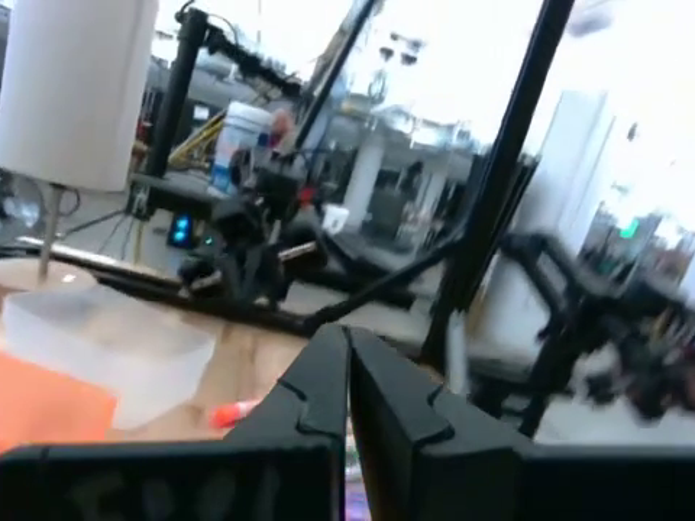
how far away is the surface at (x=419, y=337) from the camera in this shot
(Unit: centimetres) Answer in a sentence.
In camera coordinates, the surface at (x=419, y=337) has a depth of 82.4 cm.

Tell me how far it is between the surface at (x=508, y=142) and the surface at (x=419, y=337). (Unit: centimetres) Answer in a sentence.
In the real scene, the surface at (x=508, y=142) and the surface at (x=419, y=337) are separated by 34.8 cm, point to point.

In three-dimensional space, how far apart are the surface at (x=177, y=349) and the surface at (x=10, y=161) (centimetres)? Answer in a sentence.
A string stretched from the surface at (x=177, y=349) to the surface at (x=10, y=161) would measure 30.2 cm.

Judge whether the surface at (x=177, y=349) lies more than 63 cm away from the camera. Answer yes or no.
No.

How far from the camera would you say the surface at (x=238, y=229) is (centimetres)? Answer in a sentence.
In camera coordinates, the surface at (x=238, y=229) has a depth of 56.8 cm.

How far back from the lens is the surface at (x=508, y=142) (centimetres)? Answer in a sentence.
Measured from the camera, the surface at (x=508, y=142) is 73.6 cm away.

I wonder if the surface at (x=569, y=171) is further away from the camera than the surface at (x=10, y=161). Answer yes or no.
Yes.

Can you tell how far the surface at (x=607, y=78) is from the camera (centimetres)? Answer in a sentence.
The camera sees the surface at (x=607, y=78) at a depth of 357.1 cm.

